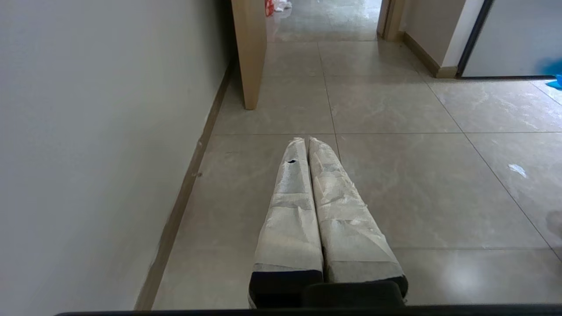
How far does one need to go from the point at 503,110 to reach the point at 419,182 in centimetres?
78.9

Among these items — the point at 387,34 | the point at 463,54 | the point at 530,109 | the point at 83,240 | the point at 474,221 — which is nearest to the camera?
the point at 83,240

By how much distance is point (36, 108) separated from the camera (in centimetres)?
43.4

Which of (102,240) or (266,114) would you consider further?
(266,114)

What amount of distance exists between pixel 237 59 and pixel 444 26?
132.8cm

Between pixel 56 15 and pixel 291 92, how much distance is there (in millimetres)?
1274

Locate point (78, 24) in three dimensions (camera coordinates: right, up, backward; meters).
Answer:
(-0.372, 0.254, -0.521)

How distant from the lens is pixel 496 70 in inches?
66.12

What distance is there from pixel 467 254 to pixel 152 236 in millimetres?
948

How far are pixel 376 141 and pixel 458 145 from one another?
0.36 meters

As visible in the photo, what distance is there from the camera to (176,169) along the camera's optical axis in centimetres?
98.8

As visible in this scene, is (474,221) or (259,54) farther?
(259,54)

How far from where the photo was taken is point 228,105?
1.57 metres

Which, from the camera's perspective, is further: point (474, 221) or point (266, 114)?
point (266, 114)

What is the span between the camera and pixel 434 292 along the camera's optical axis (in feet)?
2.62

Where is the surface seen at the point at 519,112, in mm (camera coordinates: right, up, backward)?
(1213, 258, -1454)

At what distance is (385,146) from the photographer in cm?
127.6

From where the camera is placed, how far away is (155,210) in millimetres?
829

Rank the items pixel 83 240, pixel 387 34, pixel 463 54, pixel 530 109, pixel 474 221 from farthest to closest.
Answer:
pixel 387 34 > pixel 463 54 > pixel 530 109 > pixel 474 221 > pixel 83 240

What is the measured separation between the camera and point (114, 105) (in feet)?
2.07

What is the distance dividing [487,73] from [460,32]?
0.32 m

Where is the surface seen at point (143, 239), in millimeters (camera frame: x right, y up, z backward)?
(-369, -207, -765)

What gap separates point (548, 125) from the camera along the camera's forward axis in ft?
4.48
